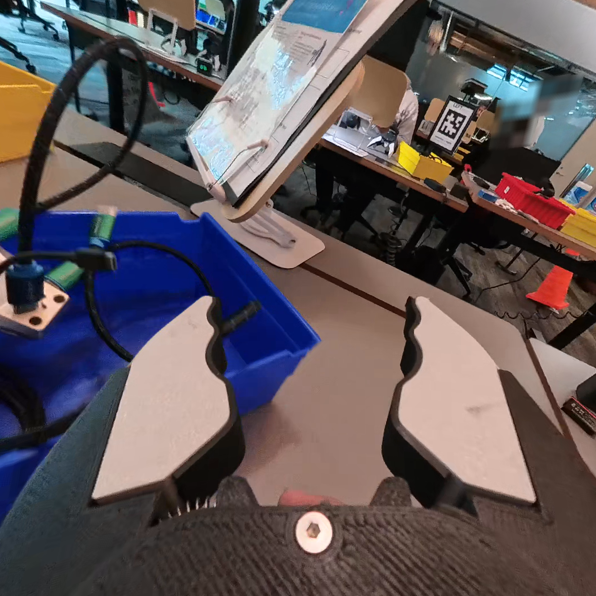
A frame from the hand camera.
Q: Roughly how far is the spot at pixel <92, 32> from the spot at pixel <431, 275> in the actual scene?
A) 924.3 cm
B) 464.6 cm
C) 117.4 cm
D) 233.6 cm
A: D)
Q: Distance from camera to the spot at pixel <431, 275> minus distance to the spot at pixel <348, 30>: what is it?
A) 171.9 cm
B) 298.0 cm
A: A)
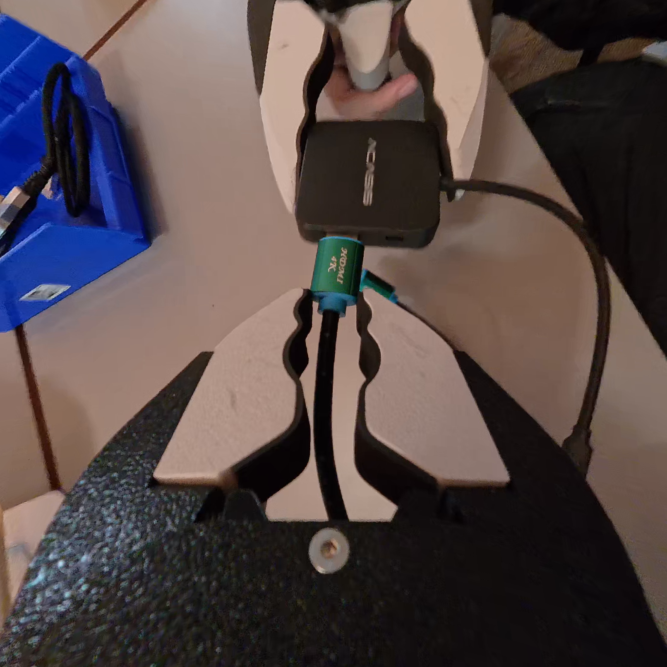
Q: Roughly how far is the spot at pixel <482, 394> from the spot at pixel <483, 31> in the actual scene?
A) 15.2 cm
B) 25.9 cm
C) 5.3 cm
D) 9.0 cm
A: A)
Q: Distance from camera to the spot at pixel <33, 440> minus distance to the spot at pixel <473, 293>: what is it?
A) 15.8 cm
B) 27.6 cm
A: A)
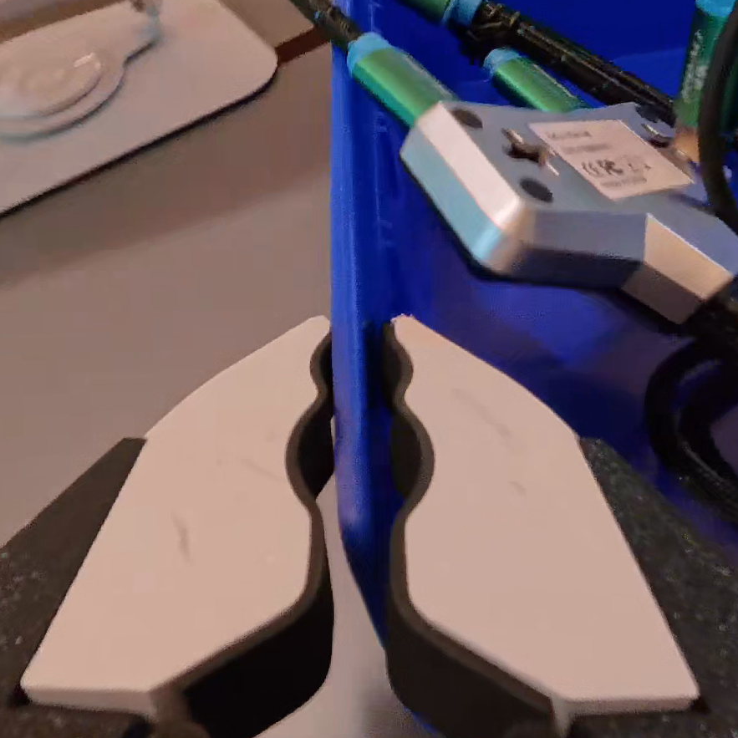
Q: Roughly how far is the spot at pixel <313, 169> from the spot at pixel <59, 648> in the actual scene?
A) 27.3 cm
B) 15.2 cm
C) 49.0 cm
D) 87.8 cm
A: A)
Q: Distance from camera to the spot at pixel <33, 120> minus distance to the spot at pixel <598, 658>: what is it?
A) 16.2 cm
B) 29.0 cm
C) 93.6 cm
D) 52.1 cm
A: B)
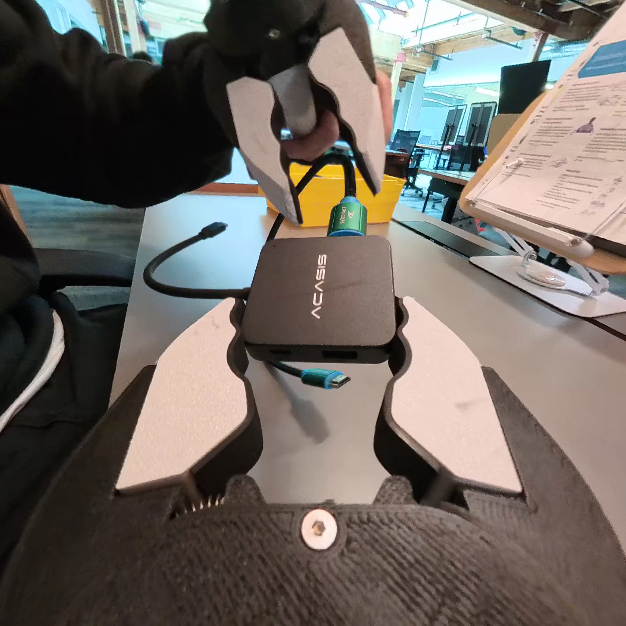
Q: Roughly how far is the spot at pixel <575, 174> from the spot at pixel <475, 117> in the actual scene?
A) 164.2 cm
B) 483.0 cm
C) 281.6 cm
D) 95.8 cm
A: C)
Q: Distance from camera to the spot at pixel <437, 204> minus distance to the spot at pixel <475, 117>: what is it?
A) 382.9 cm
B) 650.3 cm
C) 225.4 cm
D) 1104.7 cm
A: C)
